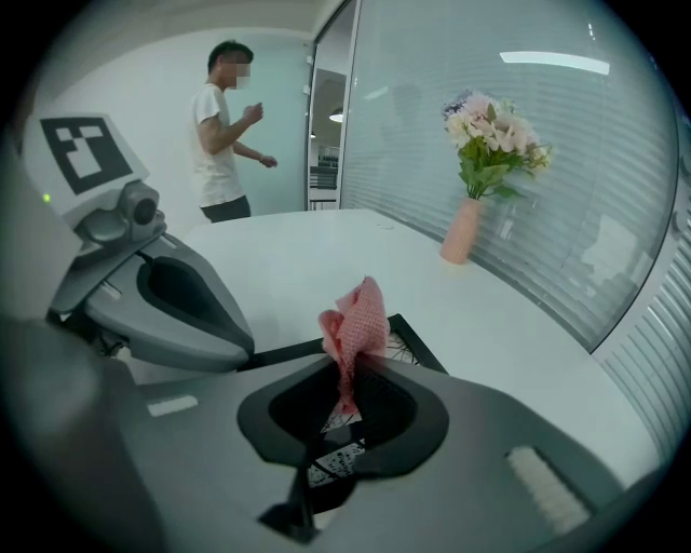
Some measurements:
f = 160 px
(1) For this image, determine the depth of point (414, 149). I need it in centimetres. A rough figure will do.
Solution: 41
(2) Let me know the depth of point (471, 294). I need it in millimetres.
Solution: 218
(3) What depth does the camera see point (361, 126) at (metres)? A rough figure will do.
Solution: 0.58
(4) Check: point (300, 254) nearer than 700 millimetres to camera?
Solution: yes
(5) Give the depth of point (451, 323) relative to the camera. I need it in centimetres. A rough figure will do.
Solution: 17
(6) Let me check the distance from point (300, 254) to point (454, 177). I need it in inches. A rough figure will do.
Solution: 16
